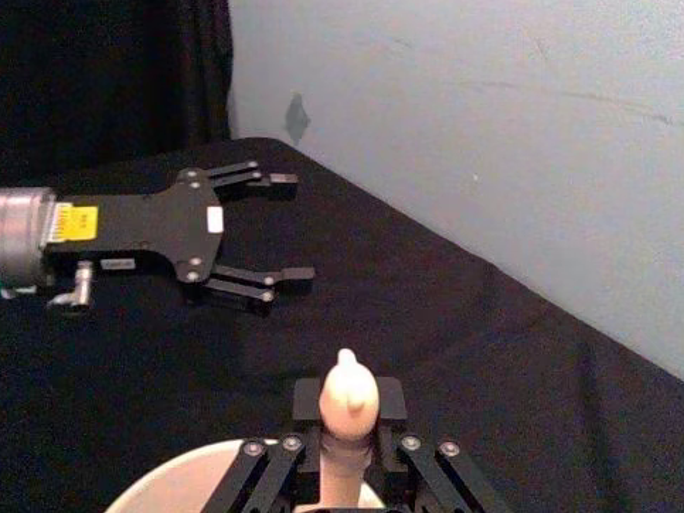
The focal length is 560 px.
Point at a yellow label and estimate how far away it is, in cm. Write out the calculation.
Location: (77, 221)
Opposite edges: (57, 223), (97, 223)
Size in pixels = 97 - 57 = 40 px
Real size ≈ 2.1 cm
Distance = focal length * real size / size in pixels = 560 * 2.1 / 40 = 29.4 cm
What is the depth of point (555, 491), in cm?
32.3
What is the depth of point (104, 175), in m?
0.732
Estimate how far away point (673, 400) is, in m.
0.377
